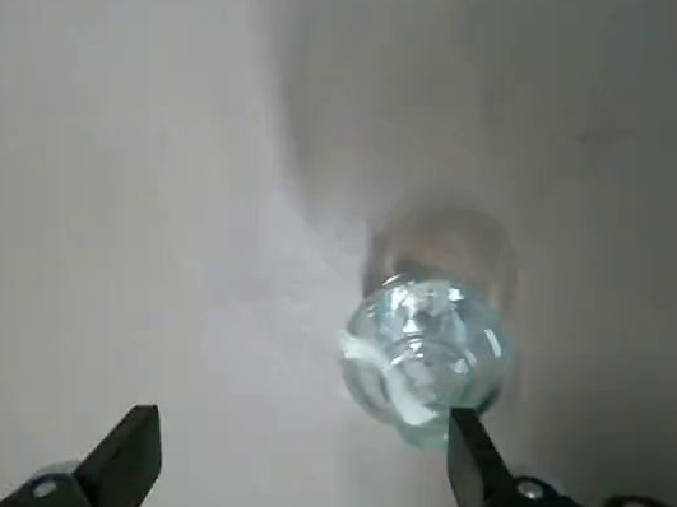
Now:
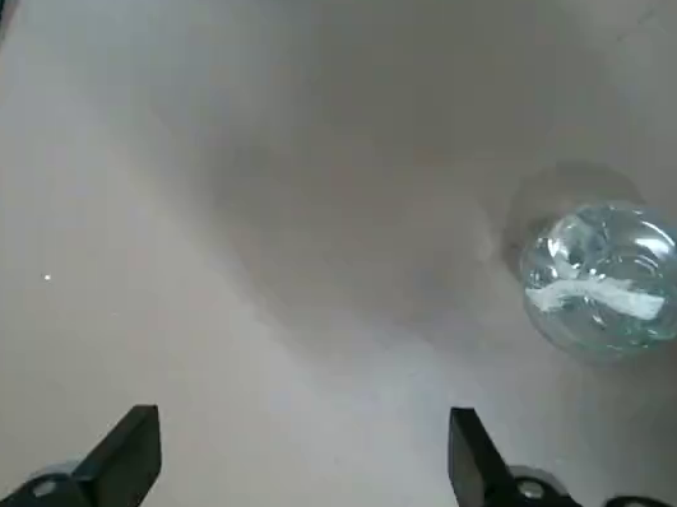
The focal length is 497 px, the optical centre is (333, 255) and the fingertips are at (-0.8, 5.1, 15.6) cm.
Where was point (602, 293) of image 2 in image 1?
[388, 379]
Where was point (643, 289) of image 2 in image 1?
[427, 395]
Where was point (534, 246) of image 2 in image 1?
[386, 287]
